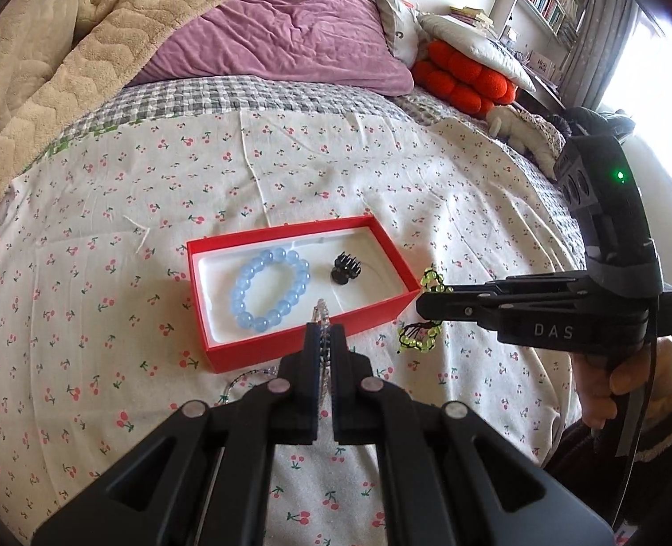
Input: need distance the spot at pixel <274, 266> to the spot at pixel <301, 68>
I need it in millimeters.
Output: 561 mm
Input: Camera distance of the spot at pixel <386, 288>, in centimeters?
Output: 24.8 cm
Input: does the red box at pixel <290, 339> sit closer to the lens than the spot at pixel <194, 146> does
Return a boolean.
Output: true
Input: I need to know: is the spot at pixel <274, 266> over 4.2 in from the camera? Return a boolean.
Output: true
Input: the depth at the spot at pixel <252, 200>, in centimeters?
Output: 29.8 cm
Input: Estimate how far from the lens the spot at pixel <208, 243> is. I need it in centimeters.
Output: 20.0 cm
